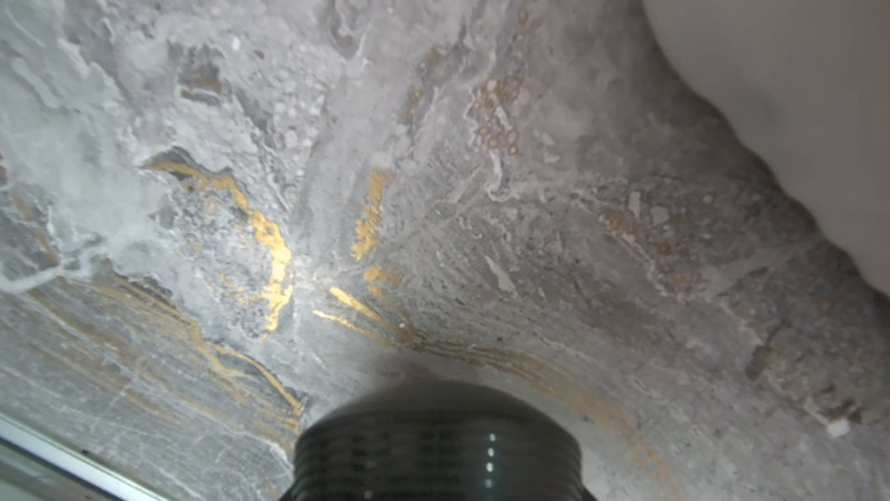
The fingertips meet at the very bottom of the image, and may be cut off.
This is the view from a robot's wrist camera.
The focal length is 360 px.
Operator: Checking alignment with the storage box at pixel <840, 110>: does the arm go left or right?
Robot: Should be right.
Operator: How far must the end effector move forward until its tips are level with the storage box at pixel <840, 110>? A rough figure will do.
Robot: About 0.03 m, forward only.
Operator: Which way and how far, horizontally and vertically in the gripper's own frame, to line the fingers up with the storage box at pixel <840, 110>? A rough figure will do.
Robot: You'd move 0.09 m right and 0.08 m up.
